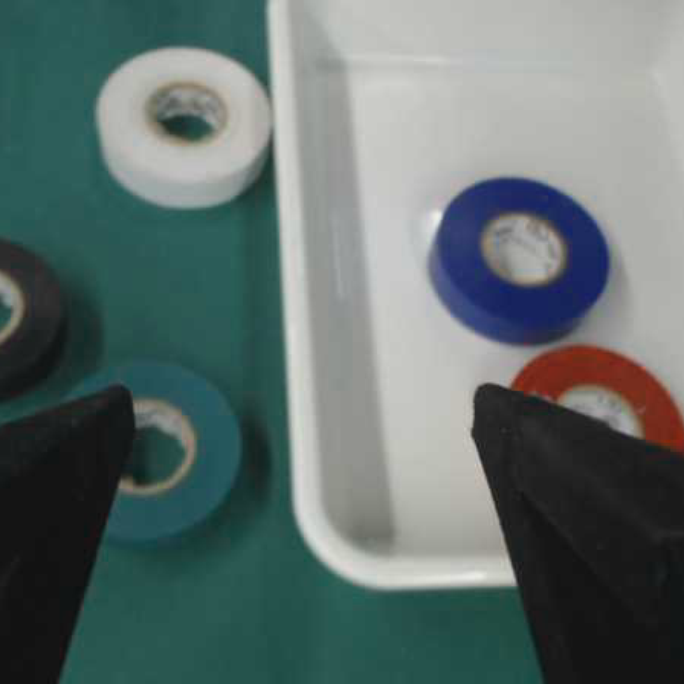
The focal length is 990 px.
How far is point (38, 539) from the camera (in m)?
0.127
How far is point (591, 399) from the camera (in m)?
0.392
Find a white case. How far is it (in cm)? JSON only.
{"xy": [361, 274], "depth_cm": 42.6}
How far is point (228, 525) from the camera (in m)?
0.369
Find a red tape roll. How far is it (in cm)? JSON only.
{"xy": [597, 397], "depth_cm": 39.1}
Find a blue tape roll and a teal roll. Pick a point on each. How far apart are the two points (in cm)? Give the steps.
Blue tape roll: at (519, 257), depth: about 42.8 cm
Teal roll: at (159, 452), depth: about 37.9 cm
Offset across the image: about 16.8 cm
Depth offset = 42.8 - 37.9 = 4.9 cm
Straight-line distance = sqrt(offset across the image^2 + depth offset^2) = sqrt(16.8^2 + 4.9^2) = 17.5 cm
